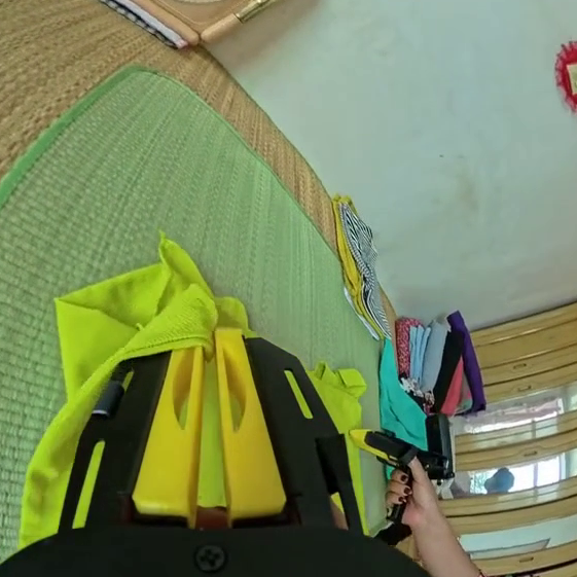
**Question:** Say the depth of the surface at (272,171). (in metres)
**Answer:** 0.699 metres.

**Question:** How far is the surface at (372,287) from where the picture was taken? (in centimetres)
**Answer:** 100.3 centimetres.

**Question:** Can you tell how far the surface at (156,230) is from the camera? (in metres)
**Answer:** 0.316 metres.

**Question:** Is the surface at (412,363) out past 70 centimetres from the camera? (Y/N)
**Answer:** Y.

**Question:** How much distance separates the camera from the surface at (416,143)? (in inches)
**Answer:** 37.0 inches.

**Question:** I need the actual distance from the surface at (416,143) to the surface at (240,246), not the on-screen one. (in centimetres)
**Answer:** 84.9 centimetres.

